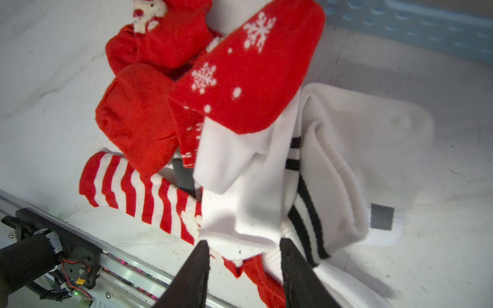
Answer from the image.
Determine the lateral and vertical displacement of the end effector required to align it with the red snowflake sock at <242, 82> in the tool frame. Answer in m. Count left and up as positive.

0.002, 0.076

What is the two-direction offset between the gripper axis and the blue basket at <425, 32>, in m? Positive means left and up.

-0.122, 0.102

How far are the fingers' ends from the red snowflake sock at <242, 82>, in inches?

3.4

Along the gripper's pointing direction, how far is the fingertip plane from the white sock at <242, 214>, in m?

0.027

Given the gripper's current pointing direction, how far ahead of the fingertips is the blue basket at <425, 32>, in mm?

76

